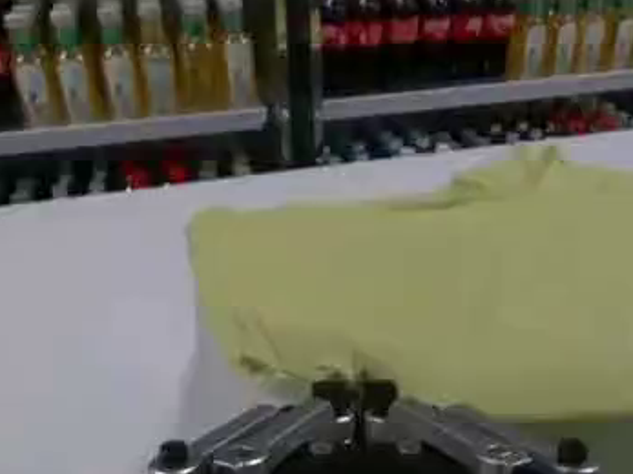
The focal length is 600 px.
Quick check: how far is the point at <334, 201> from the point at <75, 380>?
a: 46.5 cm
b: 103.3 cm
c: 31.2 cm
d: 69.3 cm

c

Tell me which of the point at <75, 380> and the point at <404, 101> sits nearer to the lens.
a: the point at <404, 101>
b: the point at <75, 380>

b

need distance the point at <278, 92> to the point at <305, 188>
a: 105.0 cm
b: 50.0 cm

b

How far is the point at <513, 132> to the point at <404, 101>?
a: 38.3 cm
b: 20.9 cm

a

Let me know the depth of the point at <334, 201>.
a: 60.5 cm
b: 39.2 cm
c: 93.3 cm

a

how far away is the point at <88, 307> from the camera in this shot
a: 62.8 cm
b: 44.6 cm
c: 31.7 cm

b

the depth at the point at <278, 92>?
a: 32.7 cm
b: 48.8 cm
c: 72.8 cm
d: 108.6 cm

d

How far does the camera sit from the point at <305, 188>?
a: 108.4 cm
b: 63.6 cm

b

